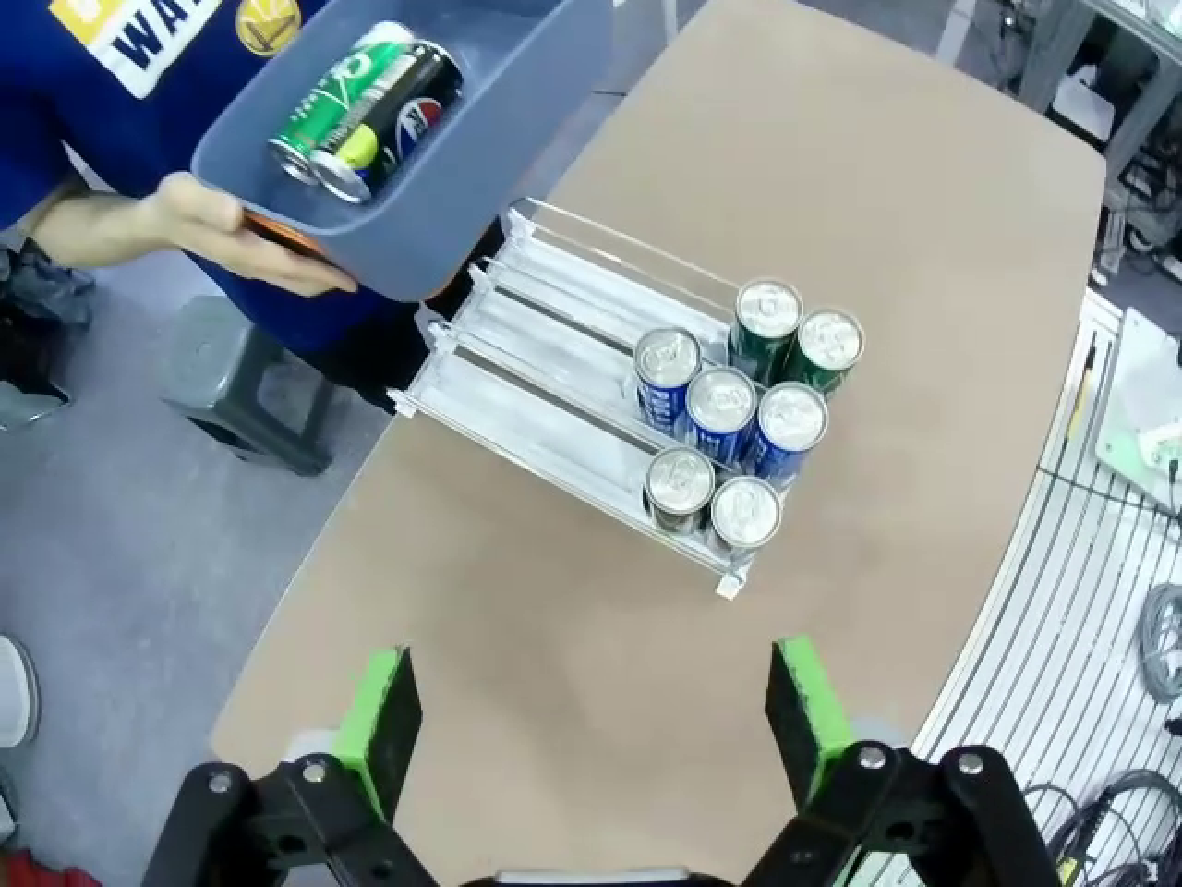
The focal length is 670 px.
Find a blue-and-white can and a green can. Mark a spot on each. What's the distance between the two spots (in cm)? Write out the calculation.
Blue-and-white can: at (795, 414), depth ≈ 46.8 cm
Green can: at (832, 340), depth ≈ 48.1 cm
Gap in the image plane ≈ 6.7 cm
Depth gap = 48.1 - 46.8 = 1.3 cm
Total distance = √(gap in the image plane² + depth gap²) = √(6.7² + 1.3²) = 6.8 cm
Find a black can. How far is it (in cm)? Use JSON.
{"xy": [425, 82], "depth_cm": 38.6}
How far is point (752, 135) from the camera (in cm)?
70.2
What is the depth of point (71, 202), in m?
0.42
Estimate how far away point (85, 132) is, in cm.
38.7
